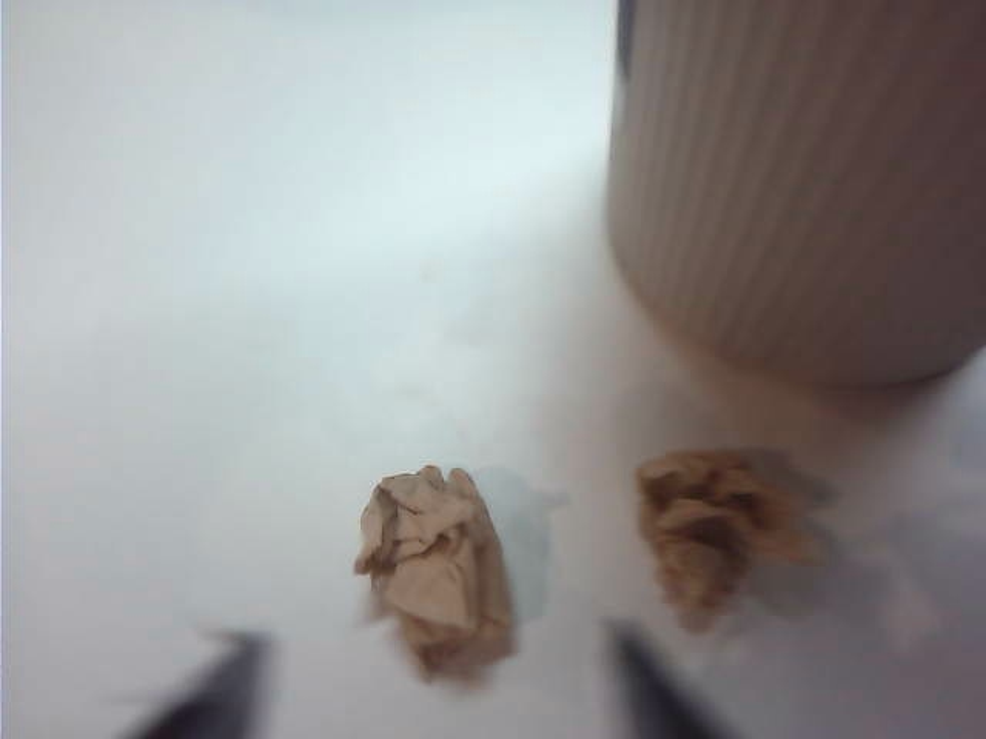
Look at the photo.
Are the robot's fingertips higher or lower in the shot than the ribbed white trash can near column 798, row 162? lower
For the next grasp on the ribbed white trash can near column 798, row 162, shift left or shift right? right
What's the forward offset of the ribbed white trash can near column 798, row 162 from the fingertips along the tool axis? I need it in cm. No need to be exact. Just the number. 14
